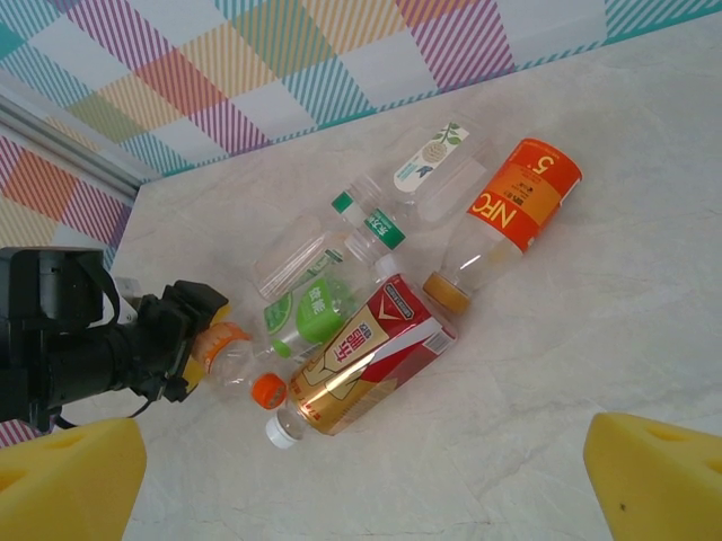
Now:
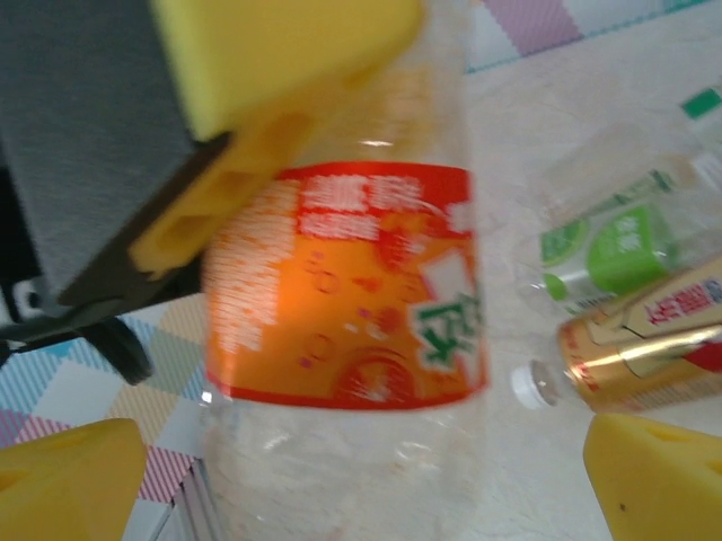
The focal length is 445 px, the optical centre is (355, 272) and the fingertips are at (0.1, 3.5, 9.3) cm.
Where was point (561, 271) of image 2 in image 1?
[281, 335]
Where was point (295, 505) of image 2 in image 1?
out of view
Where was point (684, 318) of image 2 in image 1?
[353, 352]
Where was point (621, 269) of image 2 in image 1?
[318, 325]
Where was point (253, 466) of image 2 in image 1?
out of view
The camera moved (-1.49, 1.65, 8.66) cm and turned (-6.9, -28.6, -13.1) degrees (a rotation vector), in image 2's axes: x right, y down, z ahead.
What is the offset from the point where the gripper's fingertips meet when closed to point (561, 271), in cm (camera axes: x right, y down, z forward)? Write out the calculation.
In image 1: (281, 335)
Lens distortion: small
Without the rotation = (281, 335) rotated by (6.9, 28.6, 13.1) degrees = (501, 289)
Disparity in x = 501 - 561 = -60 px
Pixels from centre = 501 - 355 = 146 px
Depth = (focal length * move right - pixels from centre * move ahead) / disparity = (445 * (-1.49) - 146 * 8.66) / (-60) = (-663.05 - 1264.36) / (-60) = -1927.41 / (-60) = 32.1 cm
Right of the camera = (x - centre x) * depth / focal length = (561 - 355) * 32.1 / 445 = 14.9 cm
Down from the camera = (y - centre y) * depth / focal length = (271 - 272) * 32.1 / 445 = -0.1 cm
Offset = (right, down, depth) - fingertips = (14.9, -0.1, 32.1) - (0.1, 3.5, 9.3) = (14.8, -3.6, 22.8) cm
Would closing now pinch that exact spot? no
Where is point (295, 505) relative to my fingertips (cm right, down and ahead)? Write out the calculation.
In image 1: out of view, so can't triangulate
Depth by eye: about 8.0 cm
Right of the camera = (x - centre x) * depth / focal length = (295 - 355) * 8.0 / 445 = -1.1 cm
Down from the camera = (y - centre y) * depth / focal length = (505 - 272) * 8.0 / 445 = 4.2 cm
Offset = (right, down, depth) - fingertips = (-1.1, 4.2, 8.0) - (0.1, 3.5, 9.3) = (-1.2, 0.7, -1.3) cm
Would closing now pinch that exact spot? yes
